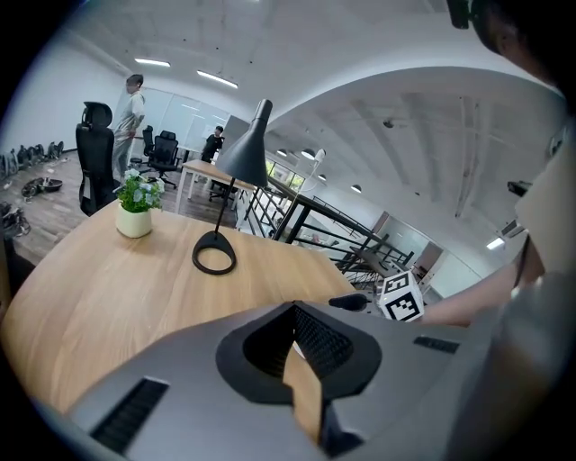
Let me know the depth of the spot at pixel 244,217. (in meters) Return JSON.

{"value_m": 2.39}

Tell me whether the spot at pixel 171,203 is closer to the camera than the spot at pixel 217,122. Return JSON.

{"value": true}

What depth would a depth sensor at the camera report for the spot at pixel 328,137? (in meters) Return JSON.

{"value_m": 4.25}

